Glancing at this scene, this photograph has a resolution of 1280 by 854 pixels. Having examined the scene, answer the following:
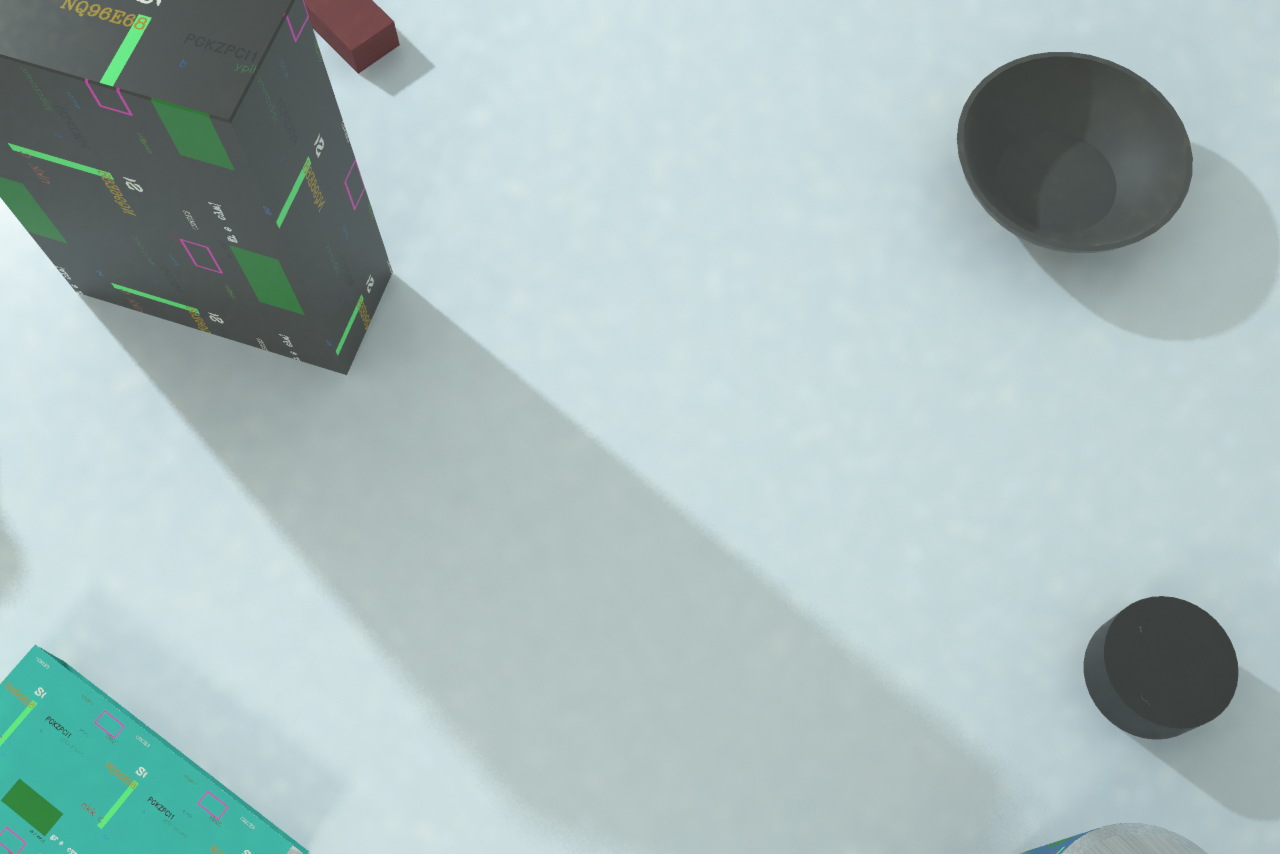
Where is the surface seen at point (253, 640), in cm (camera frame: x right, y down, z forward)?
(-17.4, 9.6, 60.8)

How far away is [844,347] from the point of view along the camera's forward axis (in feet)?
2.187

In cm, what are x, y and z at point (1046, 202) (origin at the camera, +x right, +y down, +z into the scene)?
(20.8, -11.5, 69.4)

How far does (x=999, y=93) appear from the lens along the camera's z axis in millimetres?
696

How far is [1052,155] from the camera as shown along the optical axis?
2.313 feet

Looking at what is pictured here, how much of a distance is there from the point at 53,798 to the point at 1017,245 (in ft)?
1.685

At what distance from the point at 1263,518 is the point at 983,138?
9.14 inches

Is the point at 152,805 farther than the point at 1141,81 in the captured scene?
No

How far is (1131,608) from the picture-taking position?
589 millimetres

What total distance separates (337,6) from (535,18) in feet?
0.346

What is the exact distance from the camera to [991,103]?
2.284 feet

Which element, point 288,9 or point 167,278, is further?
point 167,278

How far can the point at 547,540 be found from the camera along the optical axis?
0.628 meters

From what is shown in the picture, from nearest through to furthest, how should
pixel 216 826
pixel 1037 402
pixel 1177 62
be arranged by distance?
pixel 216 826 → pixel 1037 402 → pixel 1177 62

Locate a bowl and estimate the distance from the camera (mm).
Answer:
[1074, 152], 706 mm

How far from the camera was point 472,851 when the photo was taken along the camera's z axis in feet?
1.887

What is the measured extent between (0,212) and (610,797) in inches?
16.80

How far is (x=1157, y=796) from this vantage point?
586mm
